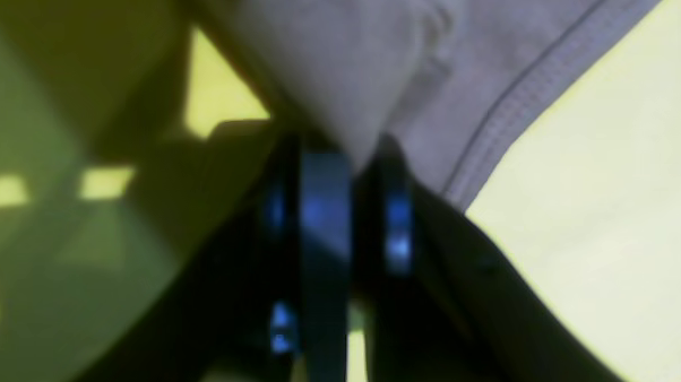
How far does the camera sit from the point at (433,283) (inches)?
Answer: The depth is 3.2 in.
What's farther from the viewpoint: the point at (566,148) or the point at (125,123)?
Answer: The point at (566,148) is farther.
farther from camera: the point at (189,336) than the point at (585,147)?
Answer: No.
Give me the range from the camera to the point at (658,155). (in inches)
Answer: The depth is 6.5 in.
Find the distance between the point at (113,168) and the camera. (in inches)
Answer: 4.7 in.
